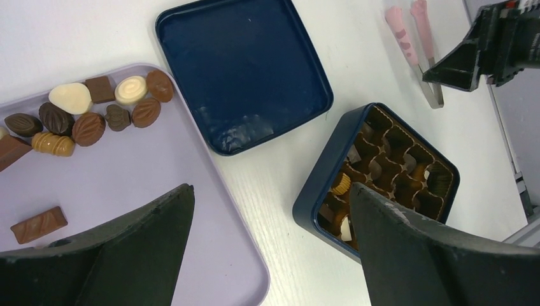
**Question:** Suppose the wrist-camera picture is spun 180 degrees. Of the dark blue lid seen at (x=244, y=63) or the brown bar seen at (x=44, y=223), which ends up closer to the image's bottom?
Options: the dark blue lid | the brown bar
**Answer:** the dark blue lid

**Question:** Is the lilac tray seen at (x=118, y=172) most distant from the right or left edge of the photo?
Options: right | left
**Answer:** right

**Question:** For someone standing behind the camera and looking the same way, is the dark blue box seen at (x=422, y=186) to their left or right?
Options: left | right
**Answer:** right

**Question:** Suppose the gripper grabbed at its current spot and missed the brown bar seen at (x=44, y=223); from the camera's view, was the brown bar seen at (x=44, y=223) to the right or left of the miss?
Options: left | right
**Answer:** left

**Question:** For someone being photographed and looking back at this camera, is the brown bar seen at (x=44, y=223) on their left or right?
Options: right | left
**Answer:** right

